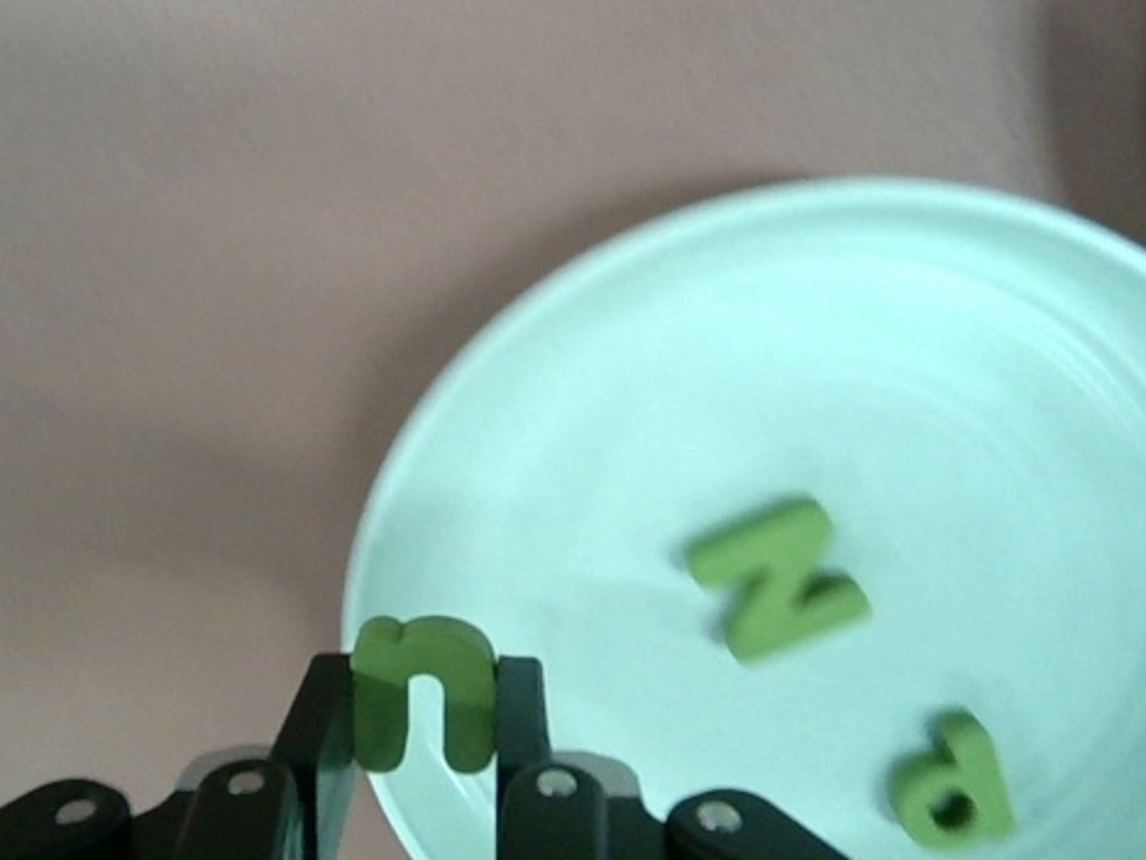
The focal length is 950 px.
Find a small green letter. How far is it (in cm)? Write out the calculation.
Position in the image: (946, 792)
Opposite edges: (933, 733), (962, 846)
Size in the image = sqrt((962 - 933)**2 + (846 - 733)**2) = 117 px
Physical size ~ 2.7 cm
Distance = focal length * physical size / size in the image = 950 * 2.7 / 117 = 21.9 cm
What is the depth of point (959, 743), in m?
0.21
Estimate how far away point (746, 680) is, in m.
0.22
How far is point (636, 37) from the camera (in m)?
0.19
